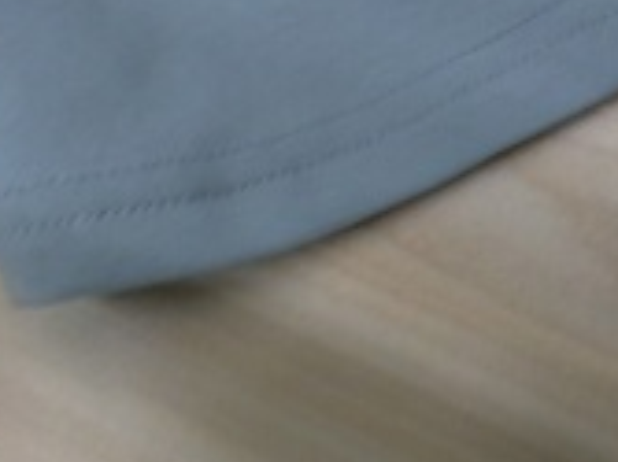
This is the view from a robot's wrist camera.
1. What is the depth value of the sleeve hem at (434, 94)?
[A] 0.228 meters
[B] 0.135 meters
B
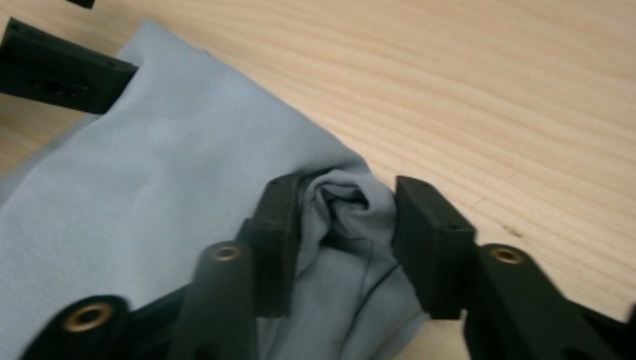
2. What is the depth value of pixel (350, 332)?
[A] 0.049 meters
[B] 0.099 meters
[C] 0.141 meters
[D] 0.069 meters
B
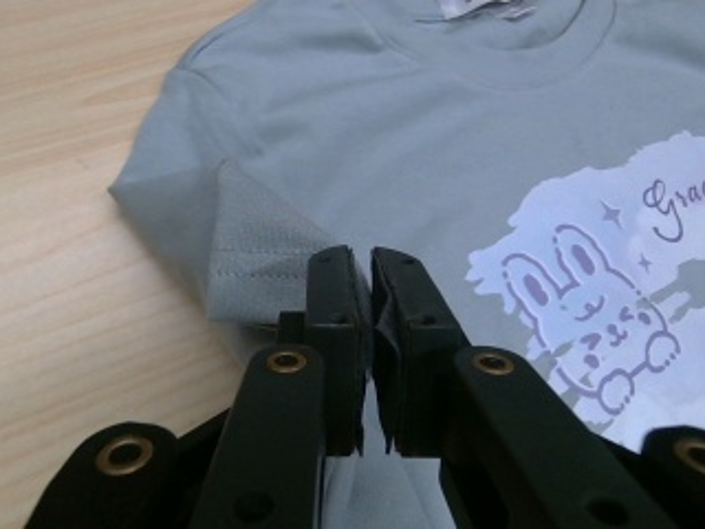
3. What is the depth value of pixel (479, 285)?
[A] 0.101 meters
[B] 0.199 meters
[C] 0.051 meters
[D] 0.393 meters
B
